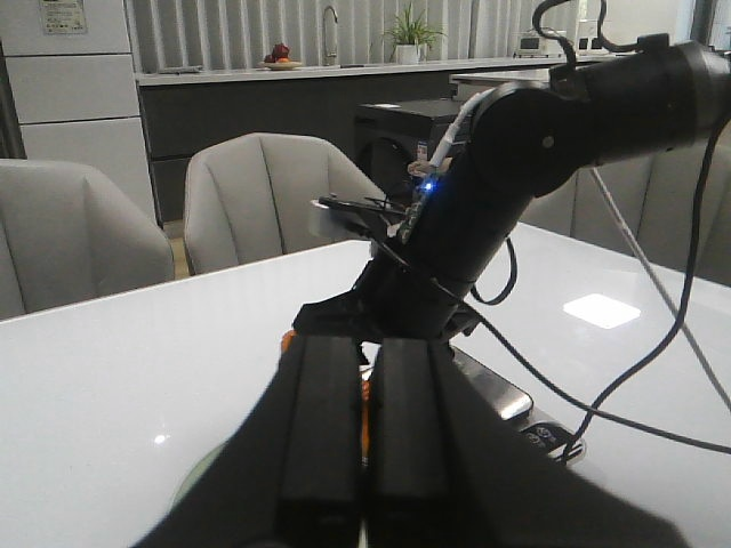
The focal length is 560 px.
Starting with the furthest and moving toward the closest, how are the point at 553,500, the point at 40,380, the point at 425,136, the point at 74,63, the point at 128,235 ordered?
the point at 74,63 > the point at 425,136 > the point at 128,235 > the point at 40,380 > the point at 553,500

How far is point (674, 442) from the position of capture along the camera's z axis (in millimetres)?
523

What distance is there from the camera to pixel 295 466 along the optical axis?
0.08 m

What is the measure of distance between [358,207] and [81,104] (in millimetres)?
2934

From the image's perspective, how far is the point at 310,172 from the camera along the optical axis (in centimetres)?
130.4

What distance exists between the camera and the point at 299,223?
130.8cm

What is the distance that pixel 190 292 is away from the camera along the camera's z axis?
85.8 cm

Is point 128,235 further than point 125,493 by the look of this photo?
Yes

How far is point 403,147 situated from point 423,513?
221.7cm

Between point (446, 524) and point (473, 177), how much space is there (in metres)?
0.27

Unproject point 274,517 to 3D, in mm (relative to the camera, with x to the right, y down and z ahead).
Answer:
(-11, 32, 67)

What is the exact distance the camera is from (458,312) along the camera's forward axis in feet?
1.30

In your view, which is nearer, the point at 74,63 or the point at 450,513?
the point at 450,513

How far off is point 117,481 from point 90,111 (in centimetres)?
281.3

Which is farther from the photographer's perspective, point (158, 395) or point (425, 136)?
point (425, 136)

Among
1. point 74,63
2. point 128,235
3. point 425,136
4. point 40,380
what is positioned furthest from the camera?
point 74,63

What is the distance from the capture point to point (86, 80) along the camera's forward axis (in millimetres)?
2825

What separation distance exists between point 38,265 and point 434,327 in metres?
0.93

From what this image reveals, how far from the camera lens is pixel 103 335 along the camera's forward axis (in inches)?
29.09

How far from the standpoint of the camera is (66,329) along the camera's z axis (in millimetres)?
758

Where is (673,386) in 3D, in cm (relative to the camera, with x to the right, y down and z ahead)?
(32.9, 14.8, 60.6)

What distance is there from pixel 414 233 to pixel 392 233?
2.2 cm

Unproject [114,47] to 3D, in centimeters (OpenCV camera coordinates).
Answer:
(-126.3, -101.1, 283.5)
